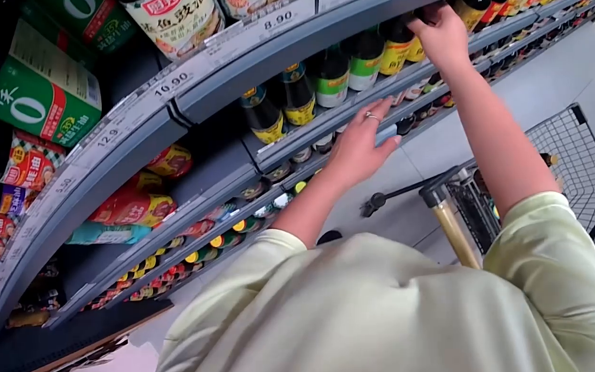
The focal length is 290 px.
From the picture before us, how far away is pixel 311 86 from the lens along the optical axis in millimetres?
437

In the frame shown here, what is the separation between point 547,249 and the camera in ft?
0.629

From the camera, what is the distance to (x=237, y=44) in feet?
0.711

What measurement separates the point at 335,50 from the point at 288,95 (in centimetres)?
9.9

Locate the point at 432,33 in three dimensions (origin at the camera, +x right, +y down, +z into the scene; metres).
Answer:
(0.162, -0.194, 0.300)

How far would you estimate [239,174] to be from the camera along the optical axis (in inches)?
21.54

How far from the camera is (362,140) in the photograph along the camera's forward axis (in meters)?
0.393

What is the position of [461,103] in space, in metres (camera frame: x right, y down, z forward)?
(0.193, -0.099, 0.298)

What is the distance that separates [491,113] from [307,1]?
0.232 metres

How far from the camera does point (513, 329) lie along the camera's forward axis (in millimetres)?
152

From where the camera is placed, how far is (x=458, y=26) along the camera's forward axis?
0.946 ft

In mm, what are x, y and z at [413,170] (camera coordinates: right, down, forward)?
(571, -73, 1356)

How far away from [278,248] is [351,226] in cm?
103.9

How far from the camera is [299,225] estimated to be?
38.1cm

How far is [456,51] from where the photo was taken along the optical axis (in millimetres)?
289

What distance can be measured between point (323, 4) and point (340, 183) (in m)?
0.238
